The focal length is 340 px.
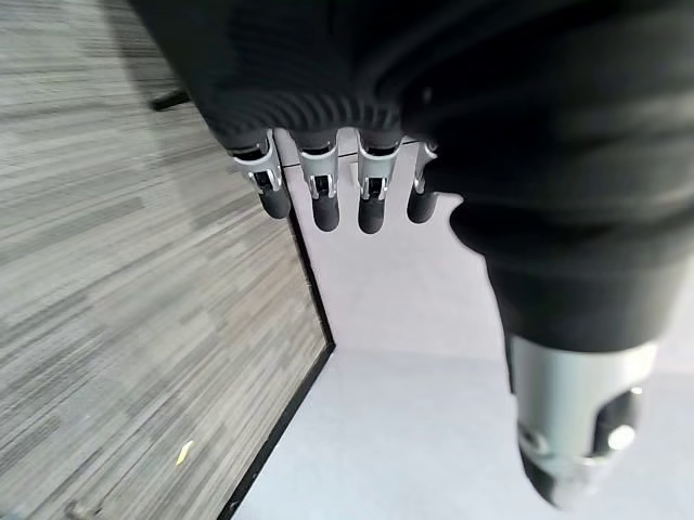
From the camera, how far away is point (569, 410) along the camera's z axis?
0.227 ft

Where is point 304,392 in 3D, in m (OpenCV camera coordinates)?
(-0.176, 0.400, 1.203)

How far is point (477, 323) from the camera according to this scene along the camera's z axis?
3.971 feet

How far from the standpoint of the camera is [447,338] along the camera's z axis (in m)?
1.272

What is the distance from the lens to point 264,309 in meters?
1.174

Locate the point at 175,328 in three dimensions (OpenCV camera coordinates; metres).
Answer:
(-0.449, 0.122, 0.855)

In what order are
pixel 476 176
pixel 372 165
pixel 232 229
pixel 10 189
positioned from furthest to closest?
pixel 232 229, pixel 10 189, pixel 372 165, pixel 476 176

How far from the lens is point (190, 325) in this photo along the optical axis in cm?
89.3

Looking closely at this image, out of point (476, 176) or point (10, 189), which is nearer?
point (476, 176)

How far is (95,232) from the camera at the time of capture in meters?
0.687

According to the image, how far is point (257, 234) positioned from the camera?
1126 millimetres

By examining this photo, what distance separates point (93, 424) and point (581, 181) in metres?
0.899

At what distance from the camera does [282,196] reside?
0.560ft

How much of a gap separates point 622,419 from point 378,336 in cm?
132.1

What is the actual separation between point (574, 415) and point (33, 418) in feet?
2.727

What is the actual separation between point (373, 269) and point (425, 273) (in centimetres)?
19.2

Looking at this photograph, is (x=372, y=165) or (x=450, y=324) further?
(x=450, y=324)

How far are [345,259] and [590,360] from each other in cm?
122.6

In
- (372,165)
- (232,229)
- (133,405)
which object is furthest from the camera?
(232,229)

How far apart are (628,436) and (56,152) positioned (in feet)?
2.806

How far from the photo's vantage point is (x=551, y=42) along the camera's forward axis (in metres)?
0.045

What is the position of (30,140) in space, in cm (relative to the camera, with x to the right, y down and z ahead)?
(-55.7, -24.2, 58.2)
